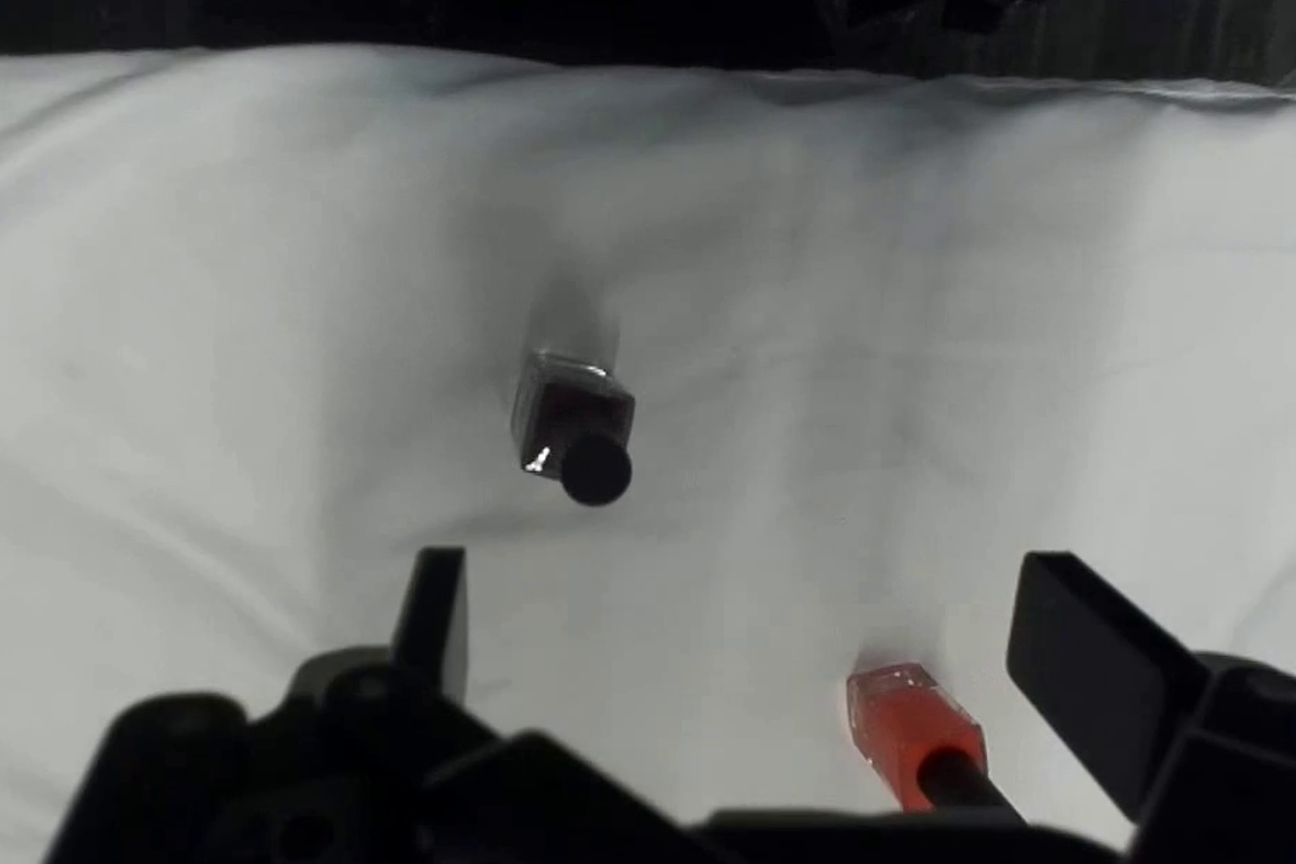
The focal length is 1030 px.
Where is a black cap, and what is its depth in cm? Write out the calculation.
Pixel: (597, 466)
Edges: (559, 469), (631, 469)
Apparent size = 631 − 559 = 72 px
Physical size ≈ 1.7 cm
Distance from the camera = focal length × physical size / apparent size = 1030 × 1.7 / 72 = 24.3 cm
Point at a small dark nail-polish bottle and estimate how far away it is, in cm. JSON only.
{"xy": [573, 403], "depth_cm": 26.7}
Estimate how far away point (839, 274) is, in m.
0.31
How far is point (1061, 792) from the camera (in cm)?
36.3
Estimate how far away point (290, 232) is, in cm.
29.8
